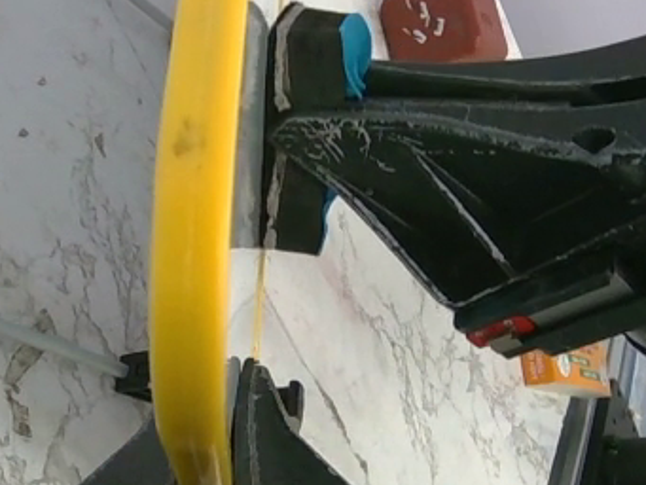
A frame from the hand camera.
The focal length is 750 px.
Query: Camera-to-spot at pixel <609, 40> range? Report lengths in cm. Leave out the unit.
Result: 76.5
Query: How far into the scene is the spot at pixel <351, 42>, counting from the camera? Report lengths in cm. Leave out the unit.
Result: 20.1
Query: Which is nearer to the camera, would you say: the spot at pixel <582, 114> or the spot at pixel <16, 137>?
Result: spot at pixel <582, 114>
Query: Between the spot at pixel <118, 25> and the spot at pixel <610, 307>, which is at greater depth?
Result: spot at pixel <118, 25>
